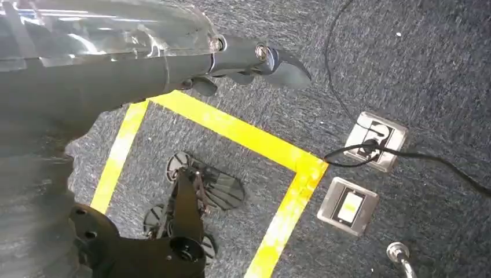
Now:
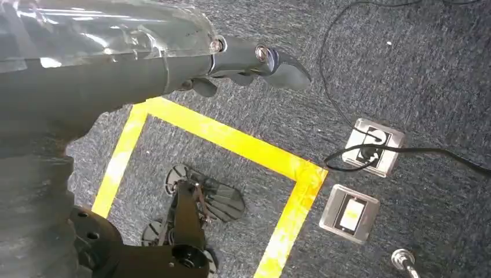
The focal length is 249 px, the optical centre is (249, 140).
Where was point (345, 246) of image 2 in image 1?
[341, 237]
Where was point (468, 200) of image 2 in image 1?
[468, 197]
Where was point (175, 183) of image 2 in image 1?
[176, 171]
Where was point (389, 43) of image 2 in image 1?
[398, 34]
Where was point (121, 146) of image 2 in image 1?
[124, 132]
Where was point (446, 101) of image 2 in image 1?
[453, 97]
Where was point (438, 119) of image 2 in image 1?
[444, 115]
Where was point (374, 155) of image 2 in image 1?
[376, 151]
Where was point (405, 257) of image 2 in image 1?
[400, 250]
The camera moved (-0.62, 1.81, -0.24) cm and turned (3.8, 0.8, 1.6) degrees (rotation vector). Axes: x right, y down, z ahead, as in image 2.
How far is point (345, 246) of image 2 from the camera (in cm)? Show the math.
Match in image 1: (341, 237)
Lens distortion: small
Corrected for the turn = (341, 237) rotated by (-3.8, -0.8, -1.6) degrees = (343, 253)
Parallax in y = 253 - 246 = 7 px, too small to triangulate
Depth ≈ 66.9 cm
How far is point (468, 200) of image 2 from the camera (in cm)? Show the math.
Match in image 1: (468, 197)
Lens distortion: small
Corrected for the turn = (468, 197) rotated by (-3.8, -0.8, -1.6) degrees = (467, 208)
Parallax in y = 208 - 200 = 8 px, too small to triangulate
Depth ≈ 61.6 cm
